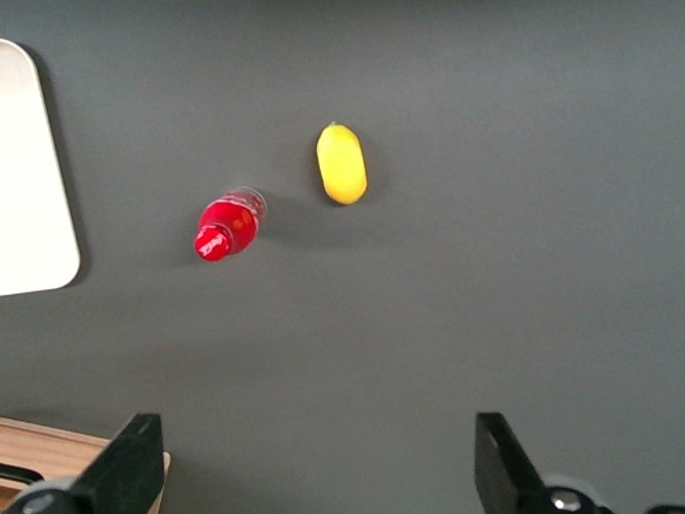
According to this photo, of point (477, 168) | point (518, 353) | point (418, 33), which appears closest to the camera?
point (418, 33)

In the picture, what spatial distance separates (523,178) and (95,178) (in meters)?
0.48

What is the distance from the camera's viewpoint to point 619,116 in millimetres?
606

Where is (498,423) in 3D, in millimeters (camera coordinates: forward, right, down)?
(129, 38, 40)

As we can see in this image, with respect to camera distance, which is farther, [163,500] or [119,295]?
[163,500]

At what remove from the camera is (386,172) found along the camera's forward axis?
1.968 ft

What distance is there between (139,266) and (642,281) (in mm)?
605

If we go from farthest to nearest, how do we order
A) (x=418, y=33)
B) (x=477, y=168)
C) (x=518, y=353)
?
(x=518, y=353) → (x=477, y=168) → (x=418, y=33)

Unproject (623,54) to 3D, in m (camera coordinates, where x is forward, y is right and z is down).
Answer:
(0.591, 0.320, -0.231)

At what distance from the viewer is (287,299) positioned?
2.045 ft

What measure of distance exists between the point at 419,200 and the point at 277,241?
169 mm

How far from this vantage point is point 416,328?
25.35 inches

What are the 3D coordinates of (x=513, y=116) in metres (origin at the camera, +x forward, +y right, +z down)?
(0.597, 0.195, -0.160)

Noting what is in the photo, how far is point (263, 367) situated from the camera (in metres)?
0.64

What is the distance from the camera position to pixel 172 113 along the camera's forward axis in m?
0.57

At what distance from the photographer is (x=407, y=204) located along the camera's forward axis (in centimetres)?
60.9

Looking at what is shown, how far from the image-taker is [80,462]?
589 mm

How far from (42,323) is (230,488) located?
0.30m

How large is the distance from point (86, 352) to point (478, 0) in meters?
0.59

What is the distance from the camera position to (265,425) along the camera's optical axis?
2.152 ft

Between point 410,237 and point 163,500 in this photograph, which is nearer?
point 410,237

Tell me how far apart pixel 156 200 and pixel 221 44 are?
0.600 ft
